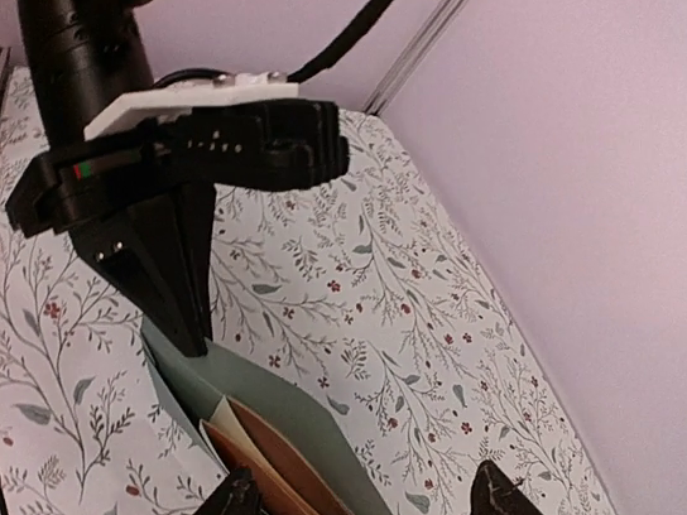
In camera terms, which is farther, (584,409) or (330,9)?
(330,9)

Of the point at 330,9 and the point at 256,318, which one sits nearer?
the point at 256,318

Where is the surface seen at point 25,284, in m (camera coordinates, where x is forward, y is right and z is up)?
(0.311, -0.283, -0.023)

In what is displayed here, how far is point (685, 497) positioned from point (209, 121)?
77.6 cm

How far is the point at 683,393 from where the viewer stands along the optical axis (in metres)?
0.47

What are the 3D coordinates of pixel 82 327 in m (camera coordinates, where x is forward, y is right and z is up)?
(0.322, -0.225, -0.059)

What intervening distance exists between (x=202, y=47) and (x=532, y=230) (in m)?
0.62

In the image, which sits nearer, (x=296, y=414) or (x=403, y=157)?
(x=296, y=414)

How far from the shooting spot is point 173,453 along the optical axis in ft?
0.99

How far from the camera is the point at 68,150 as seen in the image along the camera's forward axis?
12.8 centimetres

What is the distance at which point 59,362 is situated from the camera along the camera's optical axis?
0.29 meters

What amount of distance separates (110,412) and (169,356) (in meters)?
0.15

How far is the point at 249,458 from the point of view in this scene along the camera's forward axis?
0.596 feet

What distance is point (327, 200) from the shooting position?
1.997ft

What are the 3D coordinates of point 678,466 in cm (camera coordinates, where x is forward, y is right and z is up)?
(46.3, 51.0, -31.9)

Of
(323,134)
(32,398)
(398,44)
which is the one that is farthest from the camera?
(398,44)

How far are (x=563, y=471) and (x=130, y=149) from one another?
2.107 ft

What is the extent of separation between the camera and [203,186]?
177mm

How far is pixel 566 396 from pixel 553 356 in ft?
0.24

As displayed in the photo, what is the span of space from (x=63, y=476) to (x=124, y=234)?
0.23 metres

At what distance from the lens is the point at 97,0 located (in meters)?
0.13

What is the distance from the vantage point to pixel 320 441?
17.2 cm

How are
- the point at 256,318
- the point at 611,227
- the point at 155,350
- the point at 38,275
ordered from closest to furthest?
the point at 155,350
the point at 38,275
the point at 256,318
the point at 611,227
